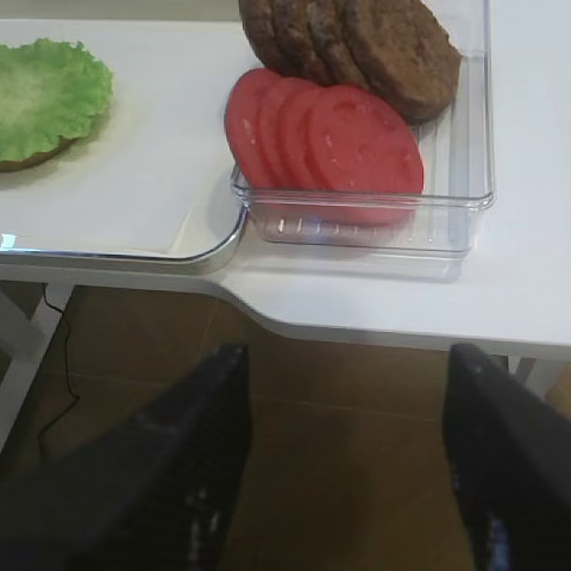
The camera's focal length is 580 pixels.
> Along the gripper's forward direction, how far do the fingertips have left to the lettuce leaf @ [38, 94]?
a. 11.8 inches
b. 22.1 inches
a
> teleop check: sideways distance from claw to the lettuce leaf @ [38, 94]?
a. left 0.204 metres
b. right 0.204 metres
a
